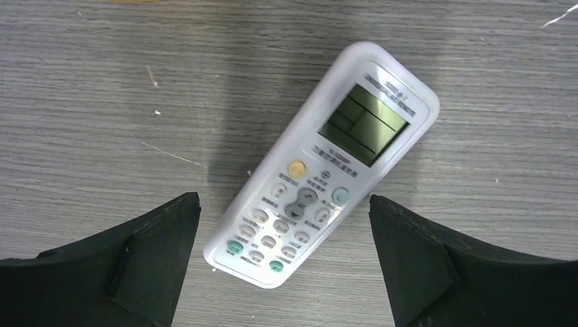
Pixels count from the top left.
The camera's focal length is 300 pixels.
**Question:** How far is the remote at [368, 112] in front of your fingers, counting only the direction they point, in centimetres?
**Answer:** 1.2 centimetres

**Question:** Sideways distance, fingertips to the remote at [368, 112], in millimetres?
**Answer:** Right: 36 millimetres

